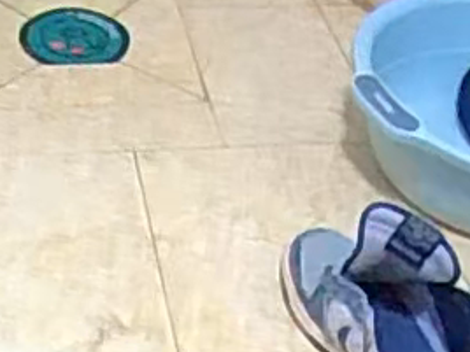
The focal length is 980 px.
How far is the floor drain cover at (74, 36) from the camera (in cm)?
135.5
